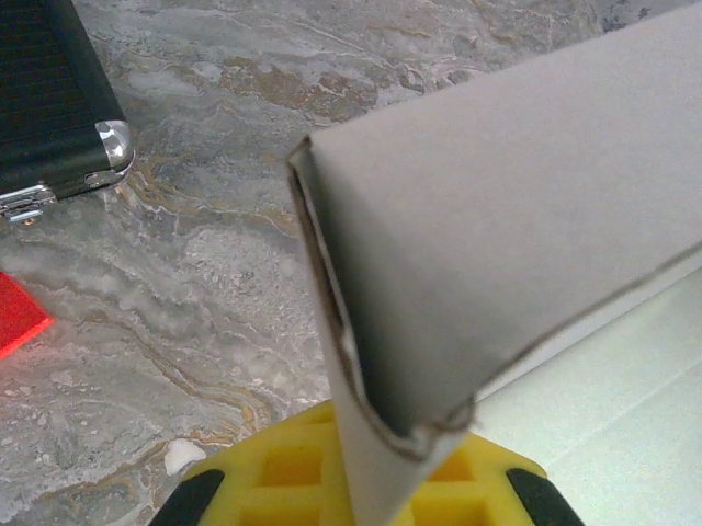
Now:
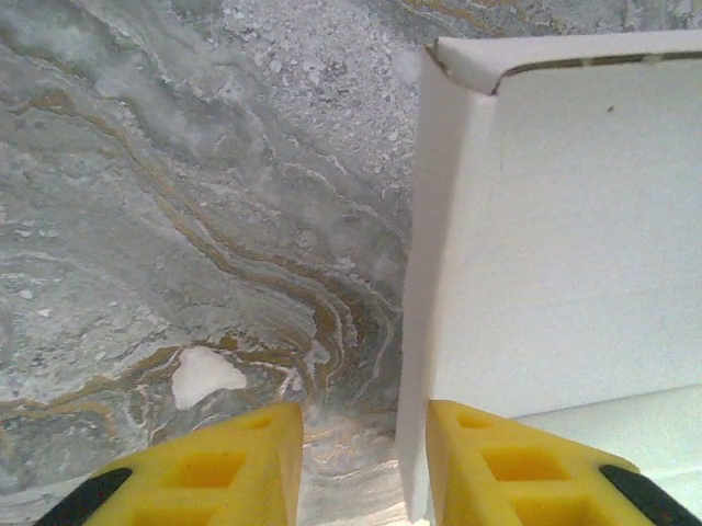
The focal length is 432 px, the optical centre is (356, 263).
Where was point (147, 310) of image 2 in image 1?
[150, 422]
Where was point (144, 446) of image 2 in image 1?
[150, 498]
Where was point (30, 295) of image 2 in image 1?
[86, 423]
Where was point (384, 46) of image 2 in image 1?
[274, 258]
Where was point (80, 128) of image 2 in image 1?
[111, 329]
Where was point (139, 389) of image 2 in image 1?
[146, 467]
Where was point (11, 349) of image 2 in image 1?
[76, 454]
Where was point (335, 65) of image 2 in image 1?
[247, 273]
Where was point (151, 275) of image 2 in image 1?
[152, 403]
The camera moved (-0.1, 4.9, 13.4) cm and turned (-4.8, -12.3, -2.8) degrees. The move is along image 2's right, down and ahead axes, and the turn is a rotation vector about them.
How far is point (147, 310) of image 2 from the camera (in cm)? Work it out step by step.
Same point in image 1: (150, 422)
Lens distortion: small
Without the rotation = (150, 422) rotated by (4.8, 12.3, 2.8) degrees = (252, 365)
Parallax in x = 252 - 147 = 105 px
Pixels from centre = 252 - 356 = -104 px
Depth = (focal length * move right - pixels from centre * move ahead) / parallax = (432 * (-0.1) - (-104) * 13.4) / 105 = (-43.2 - (-1393.6)) / 105 = 1350.4 / 105 = 12.9 cm
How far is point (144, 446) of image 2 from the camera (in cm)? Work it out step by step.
Same point in image 1: (150, 498)
Lens distortion: small
Without the rotation = (150, 498) rotated by (4.8, 12.3, 2.8) degrees = (251, 431)
Parallax in x = 251 - 144 = 107 px
Pixels from centre = 251 - 356 = -105 px
Depth = (focal length * move right - pixels from centre * move ahead) / parallax = (432 * (-0.1) - (-105) * 13.4) / 107 = (-43.2 - (-1407)) / 107 = 1363.8 / 107 = 12.7 cm
